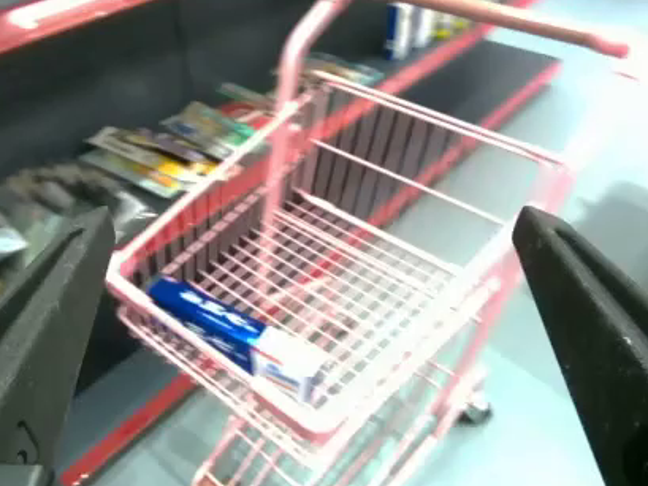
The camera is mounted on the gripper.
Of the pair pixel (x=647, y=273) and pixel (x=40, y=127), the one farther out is pixel (x=647, y=273).
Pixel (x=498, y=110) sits 182 centimetres from the camera.
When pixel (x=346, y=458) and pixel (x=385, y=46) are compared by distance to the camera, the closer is pixel (x=346, y=458).
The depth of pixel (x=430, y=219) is 167 centimetres.
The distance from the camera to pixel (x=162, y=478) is 109 centimetres.
